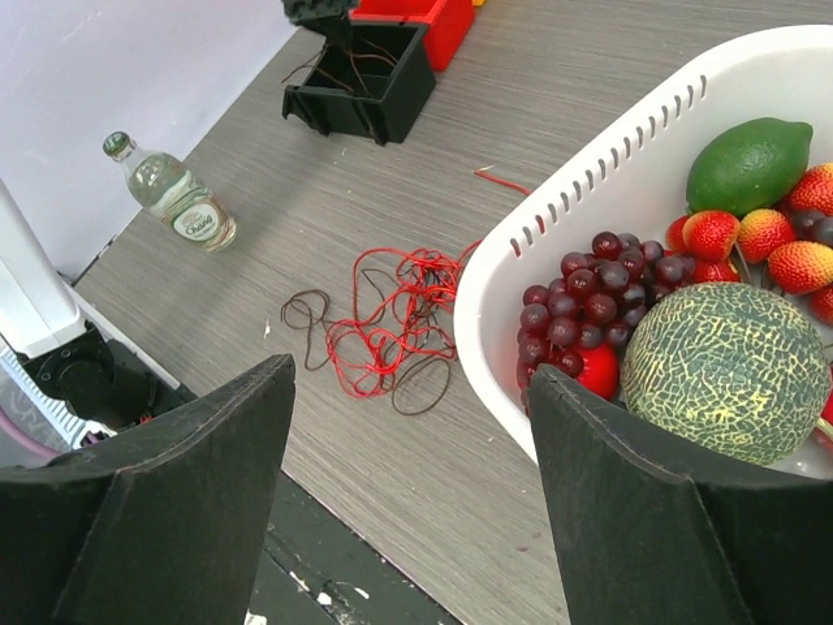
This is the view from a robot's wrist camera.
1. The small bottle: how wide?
Around 61 mm
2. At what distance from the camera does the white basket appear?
Around 369 mm
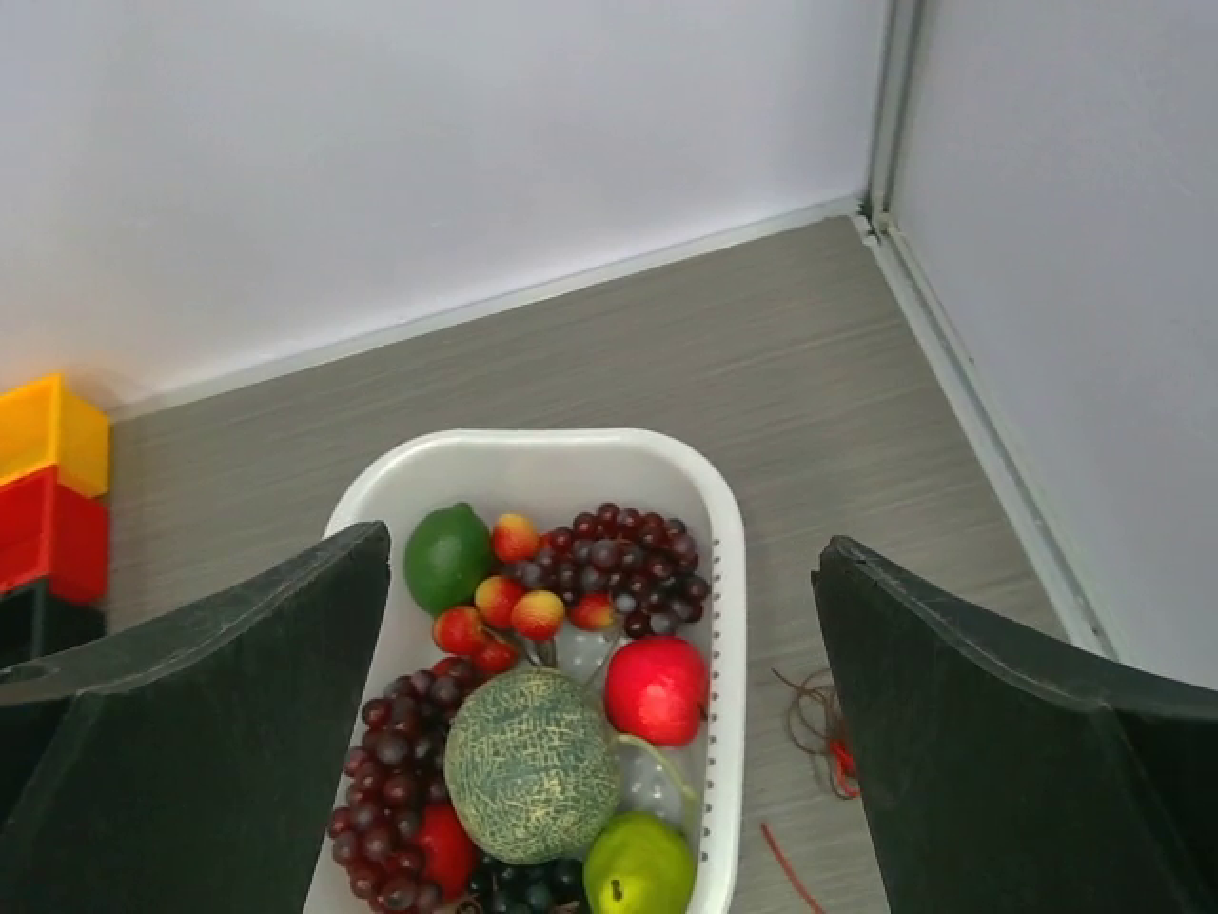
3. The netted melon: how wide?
Around 106 mm
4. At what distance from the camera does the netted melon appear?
Around 443 mm
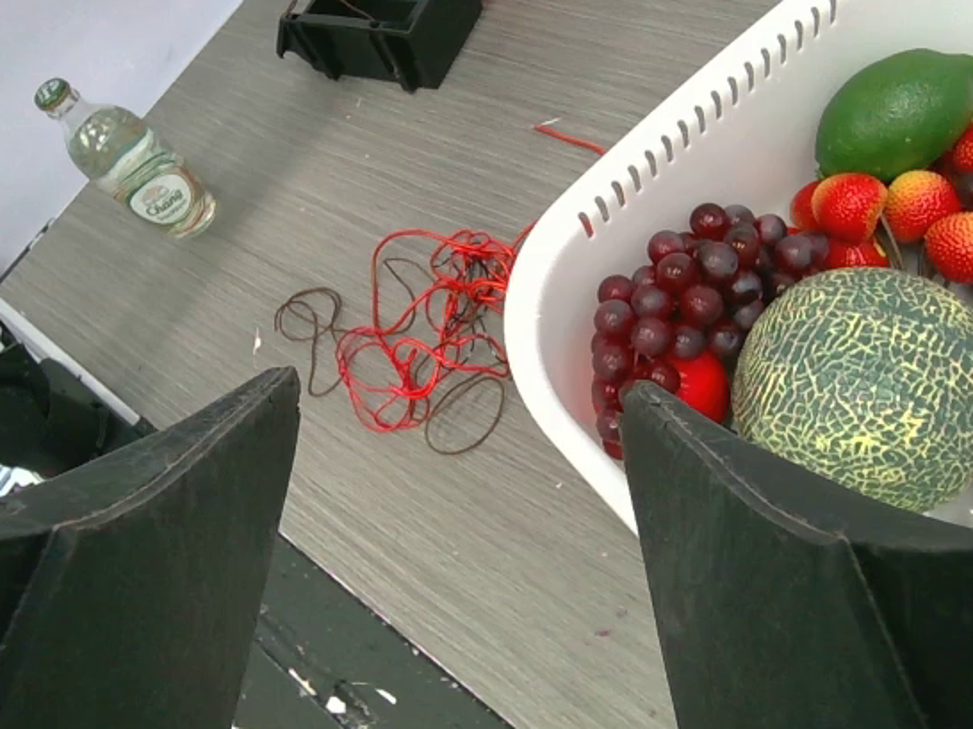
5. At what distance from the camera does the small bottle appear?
Around 544 mm
